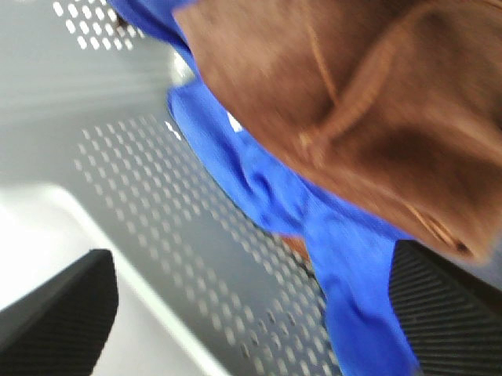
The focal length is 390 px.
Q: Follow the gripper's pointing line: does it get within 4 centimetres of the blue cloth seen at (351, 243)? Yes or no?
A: No.
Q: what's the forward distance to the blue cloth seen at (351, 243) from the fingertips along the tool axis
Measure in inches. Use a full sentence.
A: The forward distance from the fingertips along the gripper's axis to the blue cloth seen at (351, 243) is 4.0 inches.
